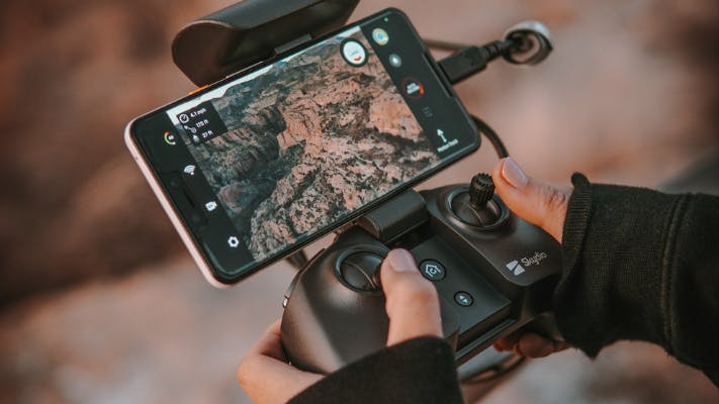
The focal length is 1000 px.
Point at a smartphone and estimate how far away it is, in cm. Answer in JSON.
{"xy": [301, 142], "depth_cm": 47.3}
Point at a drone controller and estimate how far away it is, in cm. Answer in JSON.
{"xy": [447, 255], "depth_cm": 46.9}
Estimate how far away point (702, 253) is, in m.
0.432
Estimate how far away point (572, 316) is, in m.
0.463
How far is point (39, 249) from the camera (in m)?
0.690
